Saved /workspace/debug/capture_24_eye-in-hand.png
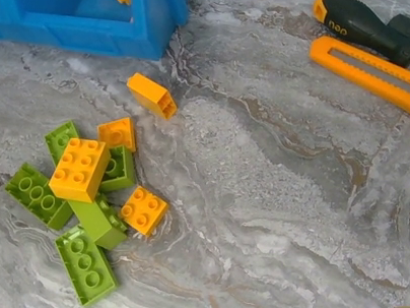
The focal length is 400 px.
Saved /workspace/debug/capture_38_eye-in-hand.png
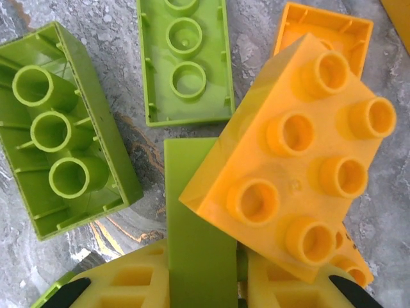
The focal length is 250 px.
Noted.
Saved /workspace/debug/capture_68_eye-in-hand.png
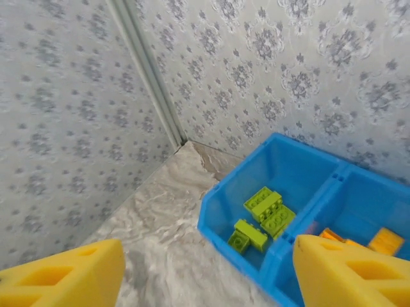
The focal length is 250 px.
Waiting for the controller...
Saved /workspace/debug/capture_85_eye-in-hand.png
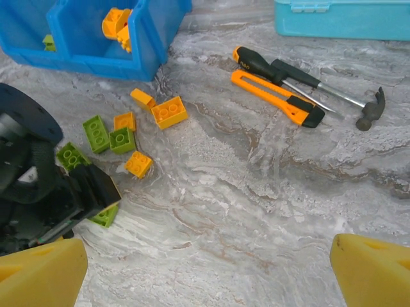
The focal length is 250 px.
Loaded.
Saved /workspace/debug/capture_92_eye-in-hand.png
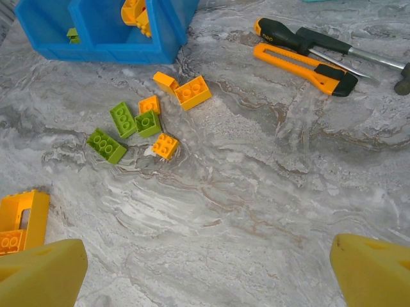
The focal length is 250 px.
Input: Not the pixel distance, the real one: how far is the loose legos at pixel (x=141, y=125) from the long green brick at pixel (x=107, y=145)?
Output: 6.3 centimeters.
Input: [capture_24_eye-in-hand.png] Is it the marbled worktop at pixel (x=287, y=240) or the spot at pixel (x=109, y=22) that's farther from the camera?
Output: The spot at pixel (x=109, y=22).
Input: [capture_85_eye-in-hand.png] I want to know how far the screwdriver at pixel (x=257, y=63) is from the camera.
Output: 38.2 centimeters.
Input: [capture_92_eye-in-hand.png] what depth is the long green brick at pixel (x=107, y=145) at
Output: 38.9 centimeters.
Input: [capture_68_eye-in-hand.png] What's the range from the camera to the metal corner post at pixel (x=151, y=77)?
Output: 62.4 centimeters.
